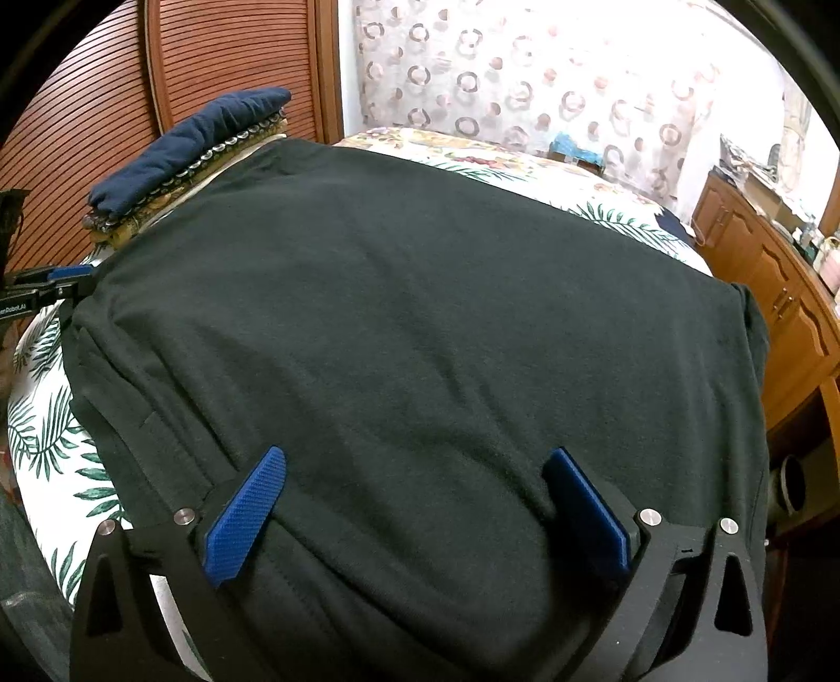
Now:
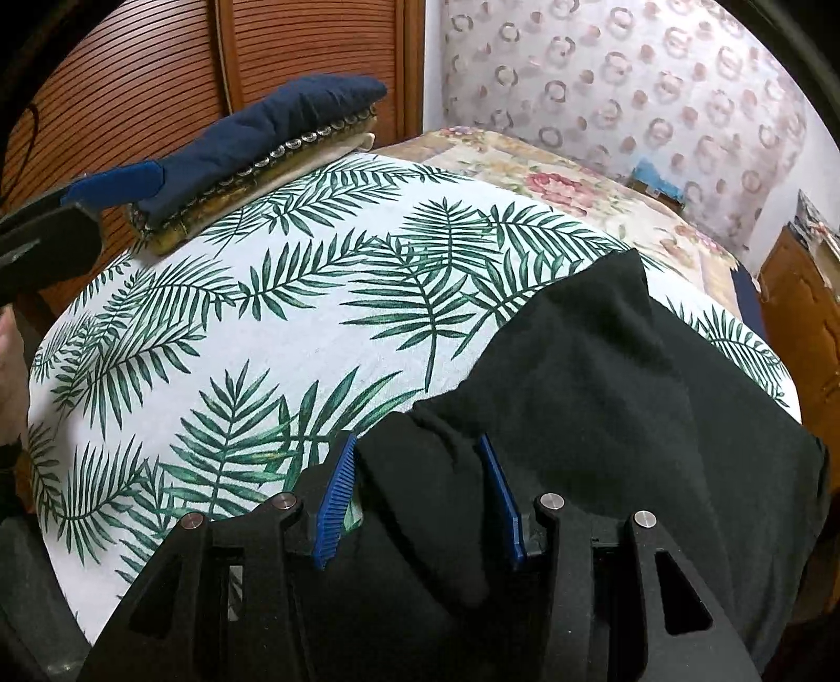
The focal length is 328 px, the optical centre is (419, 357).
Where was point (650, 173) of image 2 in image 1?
[568, 144]
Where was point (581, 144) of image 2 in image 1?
[498, 128]
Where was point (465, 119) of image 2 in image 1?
[384, 123]
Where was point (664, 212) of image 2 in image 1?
[582, 174]
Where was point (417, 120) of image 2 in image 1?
[338, 128]
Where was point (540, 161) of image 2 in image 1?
[455, 148]
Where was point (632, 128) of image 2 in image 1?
[545, 105]
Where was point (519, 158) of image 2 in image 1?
[434, 148]
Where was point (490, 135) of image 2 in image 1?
[406, 131]
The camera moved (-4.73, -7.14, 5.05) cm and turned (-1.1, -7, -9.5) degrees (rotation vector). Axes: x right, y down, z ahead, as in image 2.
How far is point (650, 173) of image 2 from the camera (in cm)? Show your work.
Match in image 1: (568, 144)
Lens distortion: too large to triangulate
Depth by eye ~ 123.5 cm
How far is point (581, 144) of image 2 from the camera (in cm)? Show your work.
Match in image 1: (498, 128)
Lens distortion: too large to triangulate
Depth by eye ~ 139.8 cm
